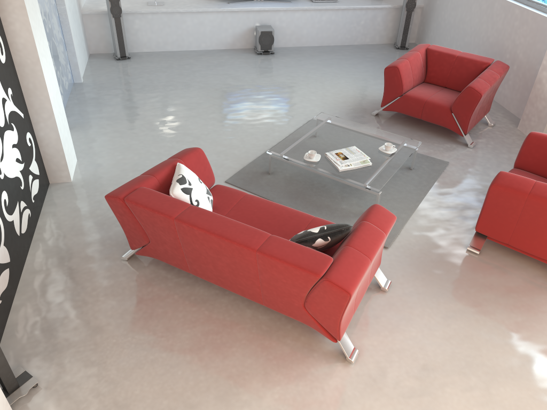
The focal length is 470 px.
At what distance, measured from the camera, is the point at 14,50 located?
3.77 metres

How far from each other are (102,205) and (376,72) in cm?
470

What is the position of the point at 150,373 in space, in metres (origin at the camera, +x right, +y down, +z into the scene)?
(-0.75, 1.03, 2.90)

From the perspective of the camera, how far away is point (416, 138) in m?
5.50

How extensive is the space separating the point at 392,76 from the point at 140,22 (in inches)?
161

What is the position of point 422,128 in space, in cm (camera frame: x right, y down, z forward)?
(179, -91, 569)

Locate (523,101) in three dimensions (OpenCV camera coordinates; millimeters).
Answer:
(3124, -1290, 5914)

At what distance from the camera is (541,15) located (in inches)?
217

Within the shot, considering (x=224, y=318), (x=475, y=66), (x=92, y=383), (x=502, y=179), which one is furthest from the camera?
(x=475, y=66)

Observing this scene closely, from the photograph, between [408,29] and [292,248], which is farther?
[408,29]

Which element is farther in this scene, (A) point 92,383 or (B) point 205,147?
(B) point 205,147

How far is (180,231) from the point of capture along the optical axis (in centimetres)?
302

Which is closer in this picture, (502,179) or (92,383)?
(92,383)

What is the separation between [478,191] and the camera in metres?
4.63

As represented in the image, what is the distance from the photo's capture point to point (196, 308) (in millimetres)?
3324

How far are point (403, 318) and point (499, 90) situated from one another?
4.36 meters

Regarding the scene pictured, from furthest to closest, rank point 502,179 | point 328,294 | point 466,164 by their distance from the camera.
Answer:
point 466,164 > point 502,179 > point 328,294

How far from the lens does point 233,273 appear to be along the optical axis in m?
3.04

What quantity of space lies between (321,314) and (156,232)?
1.22 metres

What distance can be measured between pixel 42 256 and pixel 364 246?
250cm

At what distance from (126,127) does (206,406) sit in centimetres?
366

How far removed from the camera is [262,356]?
9.92 feet

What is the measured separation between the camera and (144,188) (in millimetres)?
3213
